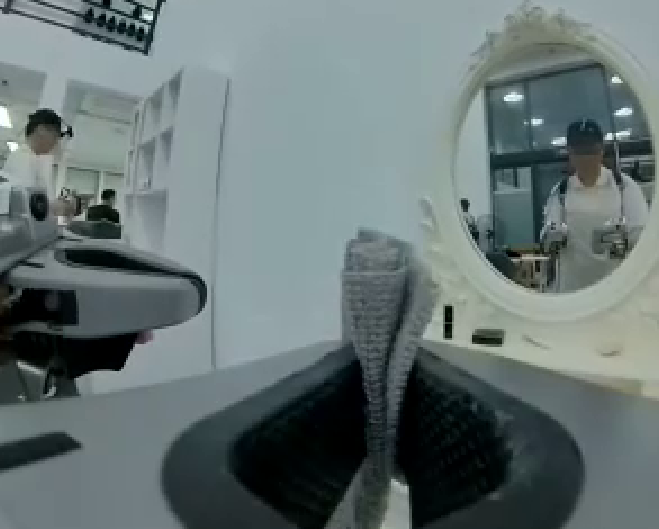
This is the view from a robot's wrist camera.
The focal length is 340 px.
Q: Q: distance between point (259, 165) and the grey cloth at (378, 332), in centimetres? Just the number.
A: 137.4
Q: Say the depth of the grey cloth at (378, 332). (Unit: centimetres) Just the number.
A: 10.5
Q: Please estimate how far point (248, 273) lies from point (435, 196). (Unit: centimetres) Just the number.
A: 91.5
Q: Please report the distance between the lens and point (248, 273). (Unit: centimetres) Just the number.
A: 145.7
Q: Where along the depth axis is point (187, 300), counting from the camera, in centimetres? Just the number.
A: 19.9
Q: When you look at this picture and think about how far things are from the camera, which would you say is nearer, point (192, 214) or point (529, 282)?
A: point (529, 282)
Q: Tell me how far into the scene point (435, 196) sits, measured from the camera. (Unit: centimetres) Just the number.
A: 79.4
